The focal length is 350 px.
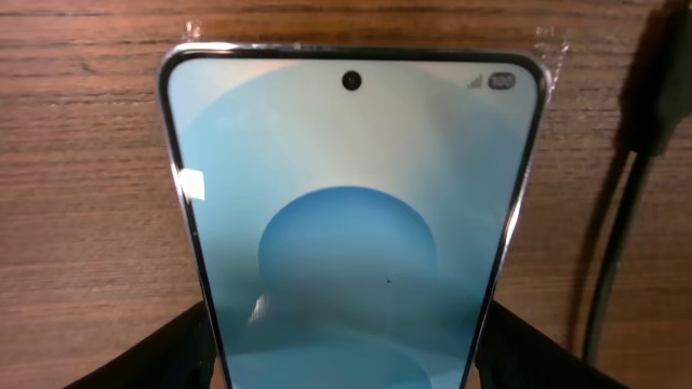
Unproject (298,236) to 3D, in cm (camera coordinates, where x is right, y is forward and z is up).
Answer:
(-1.0, 7.6, -0.9)

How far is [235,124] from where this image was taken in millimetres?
66

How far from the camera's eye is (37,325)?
102 mm

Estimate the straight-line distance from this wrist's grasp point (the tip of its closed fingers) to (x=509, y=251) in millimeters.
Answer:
54

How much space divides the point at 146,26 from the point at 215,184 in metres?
0.038

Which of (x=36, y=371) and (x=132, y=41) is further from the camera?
(x=36, y=371)

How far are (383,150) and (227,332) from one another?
0.058 meters

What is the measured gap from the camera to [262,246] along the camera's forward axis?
76mm

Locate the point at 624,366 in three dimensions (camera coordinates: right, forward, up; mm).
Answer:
(102, 128, -63)

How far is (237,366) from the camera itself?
9.0 centimetres

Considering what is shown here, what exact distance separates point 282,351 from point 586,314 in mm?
102

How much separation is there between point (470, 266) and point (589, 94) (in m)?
0.054

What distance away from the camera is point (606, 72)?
8.6 centimetres

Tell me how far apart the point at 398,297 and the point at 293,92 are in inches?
2.04

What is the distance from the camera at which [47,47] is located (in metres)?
0.075

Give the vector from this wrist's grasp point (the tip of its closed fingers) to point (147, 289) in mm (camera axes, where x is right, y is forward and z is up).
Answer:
(-56, 5, 7)

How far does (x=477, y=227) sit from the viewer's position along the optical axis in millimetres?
77

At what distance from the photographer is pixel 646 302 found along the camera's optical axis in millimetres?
116

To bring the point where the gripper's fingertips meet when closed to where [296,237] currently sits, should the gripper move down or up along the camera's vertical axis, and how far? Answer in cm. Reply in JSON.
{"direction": "up", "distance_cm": 2.5}

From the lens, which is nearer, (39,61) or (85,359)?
(39,61)

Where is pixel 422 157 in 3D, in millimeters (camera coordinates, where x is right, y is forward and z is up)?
(15, 69, 8)

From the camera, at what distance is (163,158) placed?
0.281ft

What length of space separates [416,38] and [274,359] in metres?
0.086

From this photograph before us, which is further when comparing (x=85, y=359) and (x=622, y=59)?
(x=85, y=359)

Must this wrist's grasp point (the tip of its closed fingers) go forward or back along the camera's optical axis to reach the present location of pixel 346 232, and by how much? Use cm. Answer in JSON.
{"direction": "back", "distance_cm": 2.0}
